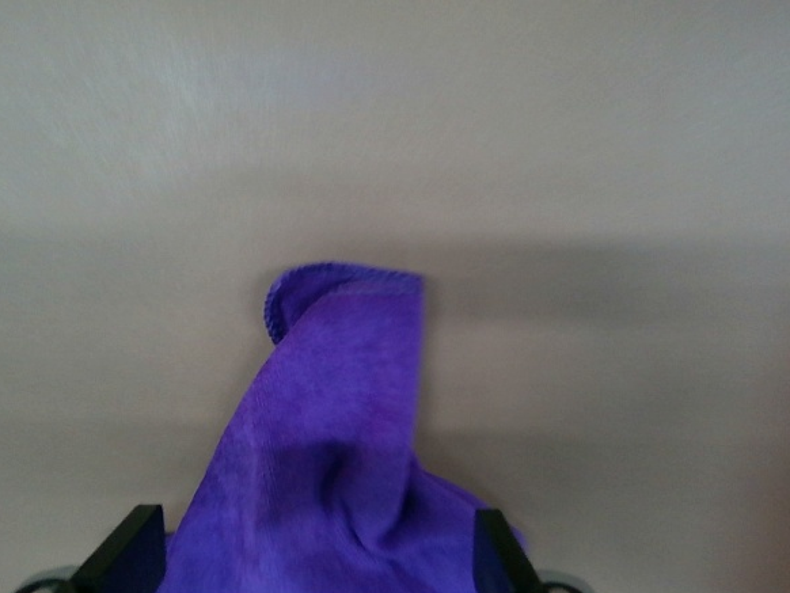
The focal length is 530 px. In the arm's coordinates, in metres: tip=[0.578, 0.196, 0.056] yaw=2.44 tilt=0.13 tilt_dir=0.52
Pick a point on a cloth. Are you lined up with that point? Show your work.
Cloth: pixel (318, 542)
Where the gripper would land: (332, 470)
Offset right in the picture: about -0.006 m
Offset up in the picture: about -0.029 m
Picture right, in the arm's axes = (cos(yaw), sin(yaw)) = (cos(2.44), sin(2.44)) = (-0.764, 0.645)
Picture up, in the arm's axes = (-sin(yaw), cos(yaw)) = (-0.645, -0.764)
Move = offset right * picture right + offset up * picture up = -0.006 * (-0.764, 0.645) + (-0.029) * (-0.645, -0.764) = (0.023, 0.018) m
New position = tip + move = (0.578, 0.196) + (0.023, 0.018) = (0.601, 0.214) m
Distance to move = sqrt(0.023^2 + 0.018^2) = 0.029 m
Lined up (within 0.02 m)? 0.029 >= 0.02, so no
